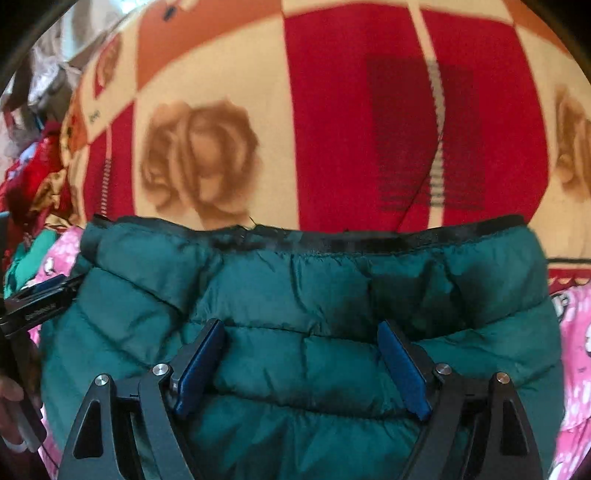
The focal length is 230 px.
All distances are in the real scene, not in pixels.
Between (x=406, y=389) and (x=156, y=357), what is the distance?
0.371ft

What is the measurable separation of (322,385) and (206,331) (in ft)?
0.187

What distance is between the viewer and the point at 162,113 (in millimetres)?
226

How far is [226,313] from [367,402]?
0.083 m

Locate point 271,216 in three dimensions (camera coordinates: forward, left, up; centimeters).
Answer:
(21.3, 2.2, 2.2)

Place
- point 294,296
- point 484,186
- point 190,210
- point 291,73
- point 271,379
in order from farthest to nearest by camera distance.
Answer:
point 190,210
point 291,73
point 484,186
point 294,296
point 271,379

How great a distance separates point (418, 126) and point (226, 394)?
0.219 metres

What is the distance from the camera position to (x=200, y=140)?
0.714 feet

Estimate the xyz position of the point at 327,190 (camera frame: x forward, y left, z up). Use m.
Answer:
(0.190, -0.027, 0.042)

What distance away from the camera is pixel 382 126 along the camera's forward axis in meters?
0.161

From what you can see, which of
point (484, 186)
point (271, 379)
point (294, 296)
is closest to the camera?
point (271, 379)

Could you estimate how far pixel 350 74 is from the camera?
0.155 metres

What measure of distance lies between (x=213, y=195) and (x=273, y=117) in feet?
0.331

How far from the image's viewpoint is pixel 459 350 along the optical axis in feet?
0.262

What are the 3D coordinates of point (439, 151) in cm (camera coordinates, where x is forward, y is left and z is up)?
(15.2, -11.7, 7.6)

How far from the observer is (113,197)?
0.310m

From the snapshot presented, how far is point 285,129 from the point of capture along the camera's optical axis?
0.188 metres

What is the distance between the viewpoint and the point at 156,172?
0.251 m

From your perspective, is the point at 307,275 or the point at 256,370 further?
the point at 307,275

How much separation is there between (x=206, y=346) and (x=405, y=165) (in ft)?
0.603

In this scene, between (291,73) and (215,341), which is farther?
(291,73)

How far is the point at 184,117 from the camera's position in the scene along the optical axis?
0.216 metres

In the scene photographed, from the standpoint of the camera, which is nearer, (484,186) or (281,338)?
(281,338)
